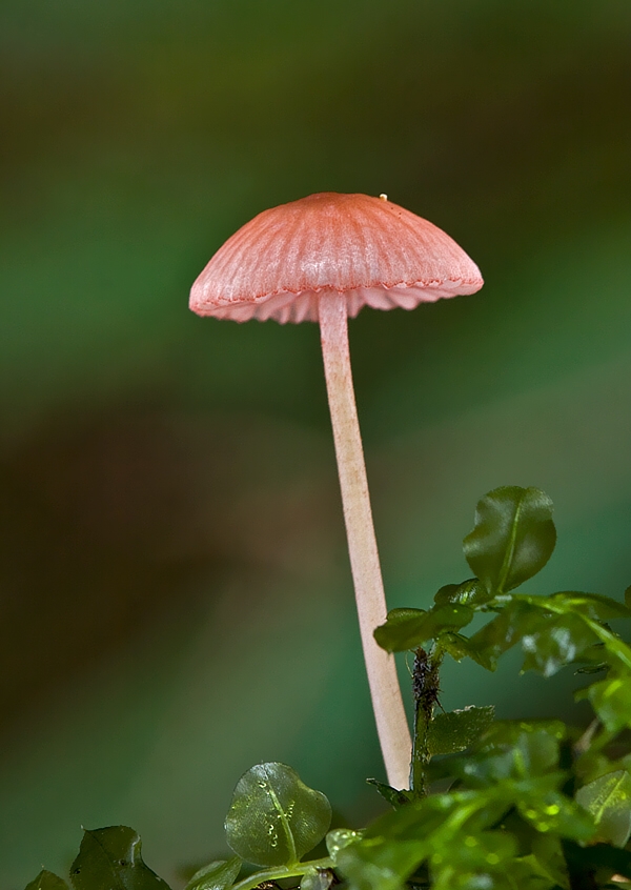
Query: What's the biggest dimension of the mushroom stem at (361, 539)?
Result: 2.9 cm.
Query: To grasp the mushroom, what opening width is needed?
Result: 1.5 cm.
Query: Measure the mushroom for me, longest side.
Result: 3.2 cm.
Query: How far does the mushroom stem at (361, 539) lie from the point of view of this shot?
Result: 6.9 cm.
